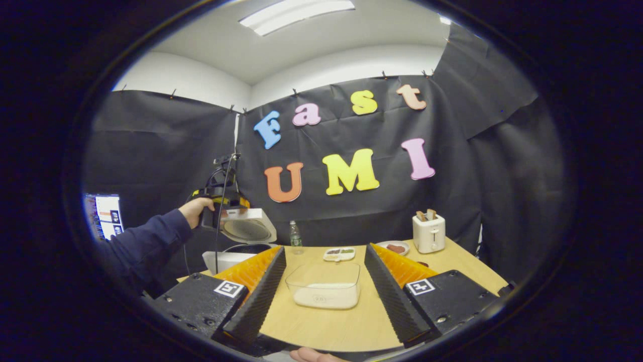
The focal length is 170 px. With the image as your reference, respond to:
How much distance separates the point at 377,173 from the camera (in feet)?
3.28

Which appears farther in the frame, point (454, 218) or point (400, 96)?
point (400, 96)

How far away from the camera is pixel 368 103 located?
1.08m

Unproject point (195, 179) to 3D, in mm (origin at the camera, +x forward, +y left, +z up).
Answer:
(1018, 1035, 43)

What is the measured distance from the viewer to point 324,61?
1500mm

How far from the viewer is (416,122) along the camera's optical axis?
37.01 inches

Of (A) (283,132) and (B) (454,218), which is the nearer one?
(B) (454,218)

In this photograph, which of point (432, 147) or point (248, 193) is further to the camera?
point (248, 193)

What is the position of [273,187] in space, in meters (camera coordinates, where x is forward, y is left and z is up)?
(1.151, 0.361, -0.029)

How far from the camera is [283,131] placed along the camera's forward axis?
122.7 centimetres

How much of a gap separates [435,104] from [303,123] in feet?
3.59

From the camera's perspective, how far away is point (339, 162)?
1100 mm

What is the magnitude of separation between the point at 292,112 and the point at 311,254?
1.21 meters

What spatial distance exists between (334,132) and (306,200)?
1.948ft

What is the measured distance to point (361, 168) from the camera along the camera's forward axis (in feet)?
3.42

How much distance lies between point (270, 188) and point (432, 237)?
3.511 feet

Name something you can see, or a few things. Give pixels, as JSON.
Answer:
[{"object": "wooden table", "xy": [326, 327]}, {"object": "screen", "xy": [103, 213]}, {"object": "rice cooker", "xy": [228, 259]}, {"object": "dark sleeve", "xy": [145, 241]}]

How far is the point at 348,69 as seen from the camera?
52.91 inches
